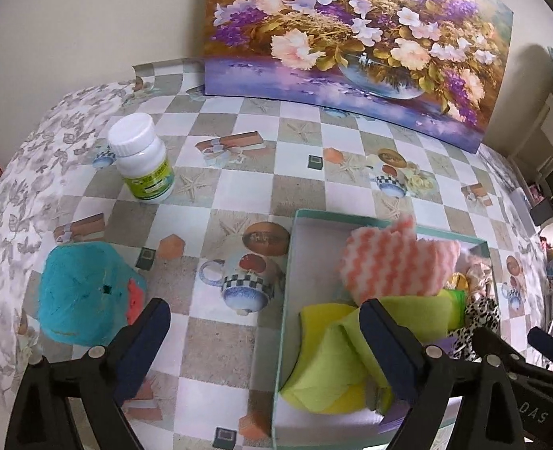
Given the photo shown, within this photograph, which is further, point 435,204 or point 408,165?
point 408,165

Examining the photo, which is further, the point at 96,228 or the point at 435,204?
the point at 435,204

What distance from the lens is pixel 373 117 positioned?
390 mm

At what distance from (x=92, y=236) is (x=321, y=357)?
28.1 cm

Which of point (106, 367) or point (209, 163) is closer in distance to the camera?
point (106, 367)

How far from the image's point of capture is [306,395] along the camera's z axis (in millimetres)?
154

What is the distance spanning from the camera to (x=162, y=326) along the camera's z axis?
0.312 feet

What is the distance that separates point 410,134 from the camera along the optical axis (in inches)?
15.23

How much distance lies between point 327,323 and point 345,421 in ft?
0.356

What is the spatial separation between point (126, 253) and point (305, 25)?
0.413m

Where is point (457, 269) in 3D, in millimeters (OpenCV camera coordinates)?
(246, 57, 258)

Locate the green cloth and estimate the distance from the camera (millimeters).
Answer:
(328,362), 160 millimeters

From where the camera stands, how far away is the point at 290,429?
163mm

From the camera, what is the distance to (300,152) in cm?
32.5

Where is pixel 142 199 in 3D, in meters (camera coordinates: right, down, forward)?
(-0.154, -0.030, 0.250)

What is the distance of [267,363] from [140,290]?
0.136 m

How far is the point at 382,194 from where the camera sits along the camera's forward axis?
0.999 ft

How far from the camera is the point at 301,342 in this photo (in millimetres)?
197
